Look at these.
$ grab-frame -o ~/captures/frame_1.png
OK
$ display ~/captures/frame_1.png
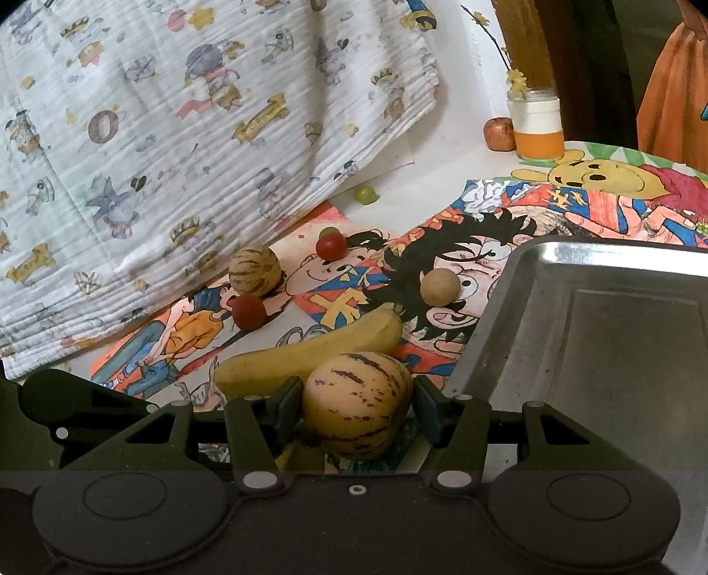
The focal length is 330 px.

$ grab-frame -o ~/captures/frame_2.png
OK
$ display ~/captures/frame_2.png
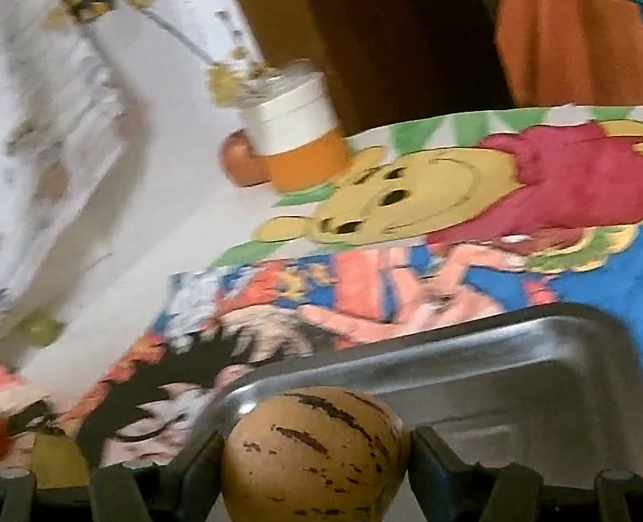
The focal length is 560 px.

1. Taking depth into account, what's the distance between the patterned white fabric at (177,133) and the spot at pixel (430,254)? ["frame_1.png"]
I get 27.7 centimeters.
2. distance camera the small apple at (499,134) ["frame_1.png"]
Around 45.0 centimeters.
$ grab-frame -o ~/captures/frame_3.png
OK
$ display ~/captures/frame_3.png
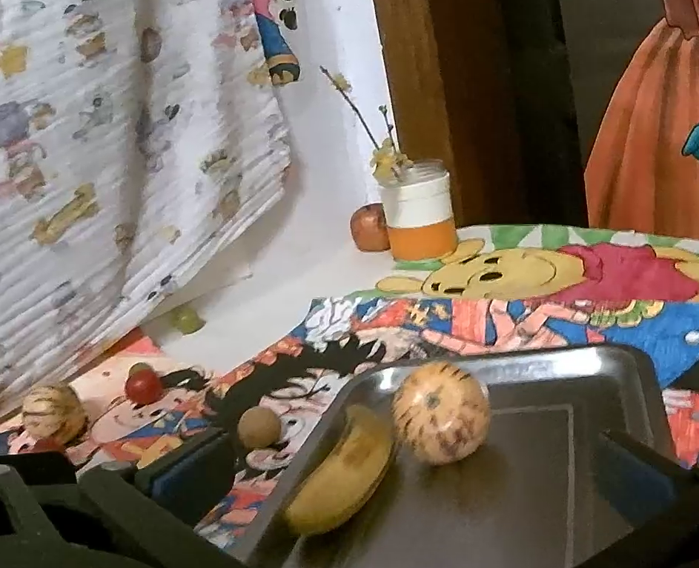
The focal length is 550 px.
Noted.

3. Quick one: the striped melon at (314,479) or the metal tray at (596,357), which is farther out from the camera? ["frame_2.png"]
Looks like the metal tray.
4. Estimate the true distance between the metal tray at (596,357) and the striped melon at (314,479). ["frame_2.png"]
That's roughly 13.6 centimeters.
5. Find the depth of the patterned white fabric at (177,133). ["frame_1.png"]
I'd say 26.3 centimeters.
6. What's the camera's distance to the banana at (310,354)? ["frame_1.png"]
Estimated at 18.3 centimeters.
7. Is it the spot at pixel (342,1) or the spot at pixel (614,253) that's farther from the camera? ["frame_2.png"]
The spot at pixel (342,1), by depth.
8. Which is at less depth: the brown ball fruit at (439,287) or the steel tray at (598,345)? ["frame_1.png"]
The steel tray, it seems.
